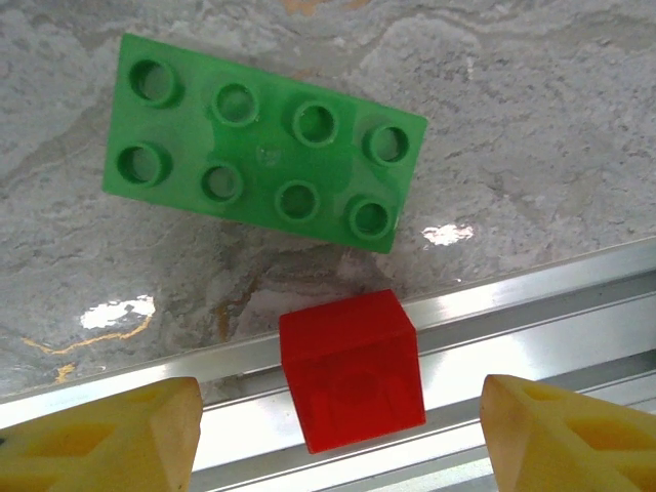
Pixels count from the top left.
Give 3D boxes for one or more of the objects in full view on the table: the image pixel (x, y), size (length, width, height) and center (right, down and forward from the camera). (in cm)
1. red cube: [351, 367]; [3.1, 3.1, 2.3]; [0.6, 3.1, 10.7] cm

